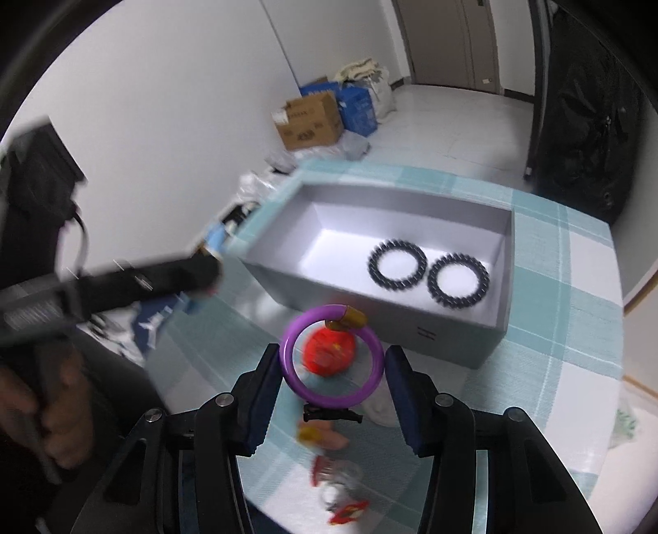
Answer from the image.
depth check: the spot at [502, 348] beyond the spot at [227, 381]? Nope.
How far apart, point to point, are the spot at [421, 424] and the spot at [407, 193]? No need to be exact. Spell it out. One hundred sixty-one millimetres.
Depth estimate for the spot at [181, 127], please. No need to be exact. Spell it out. Seven hundred sixteen millimetres.
